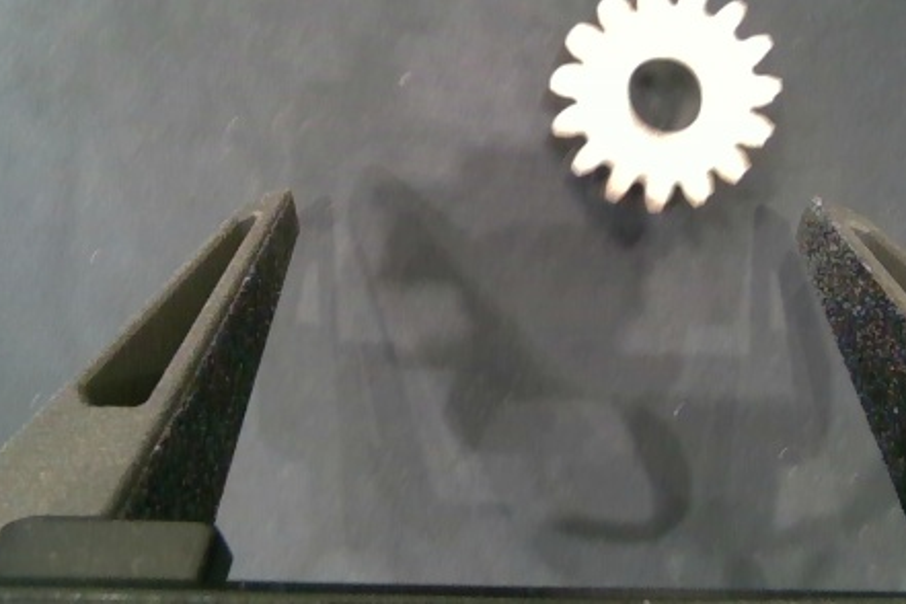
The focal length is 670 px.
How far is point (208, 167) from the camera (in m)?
0.15
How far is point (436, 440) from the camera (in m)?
0.15
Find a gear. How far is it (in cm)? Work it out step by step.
Location: (664, 29)
Endpoints: (585, 174), (742, 17)
Size in the image = √((742 − 585)² + (174 − 17)²) = 222 px
True size ≈ 4.1 cm
Distance from the camera = focal length × true size ÷ size in the image = 670 × 4.1 ÷ 222 = 12.4 cm
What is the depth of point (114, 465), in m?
0.07
